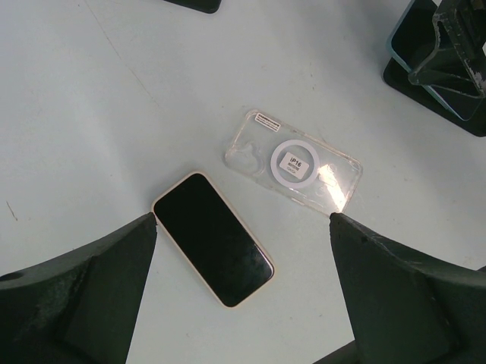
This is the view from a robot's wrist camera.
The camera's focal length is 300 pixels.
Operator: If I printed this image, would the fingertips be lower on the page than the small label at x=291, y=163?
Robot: yes
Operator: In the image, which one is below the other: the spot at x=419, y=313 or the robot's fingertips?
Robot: the spot at x=419, y=313
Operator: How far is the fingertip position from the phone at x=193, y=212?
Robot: roughly 189 mm
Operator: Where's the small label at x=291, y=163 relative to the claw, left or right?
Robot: right
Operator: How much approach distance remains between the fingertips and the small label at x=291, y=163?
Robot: roughly 153 mm
